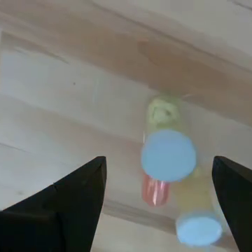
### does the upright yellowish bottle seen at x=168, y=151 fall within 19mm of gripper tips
yes

